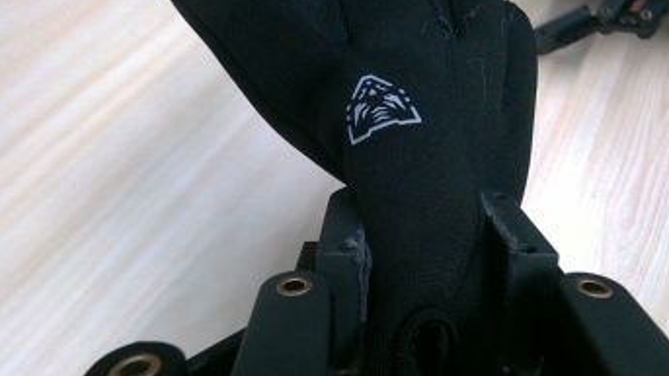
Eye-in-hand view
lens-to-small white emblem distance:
3.7 inches
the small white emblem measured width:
0.6 inches
